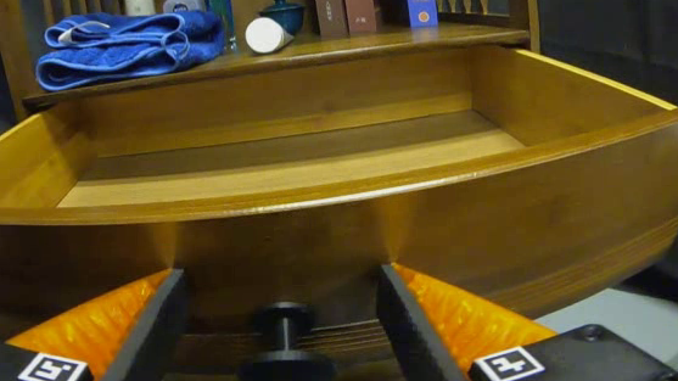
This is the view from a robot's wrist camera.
Need the closer of the countertop at <370, 45> and the wooden drawer at <296, 235> to the camera. Answer in JSON.
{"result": "wooden drawer"}
In this image, which is closer: the folded blue towel at <125, 49> or the spot at pixel <394, 118>? Answer in JSON.
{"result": "folded blue towel at <125, 49>"}
I want to know how far the spot at pixel <141, 273> is from the camera. Measure in mm. Answer in JSON.
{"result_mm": 138}
How distant is the spot at pixel <524, 200> from the wooden drawer at <296, 235> (mm)? Answer in JSON.
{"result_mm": 89}
hey which is further back, the spot at pixel <230, 313> or the spot at pixel <285, 45>
Answer in JSON.
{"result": "spot at pixel <285, 45>"}
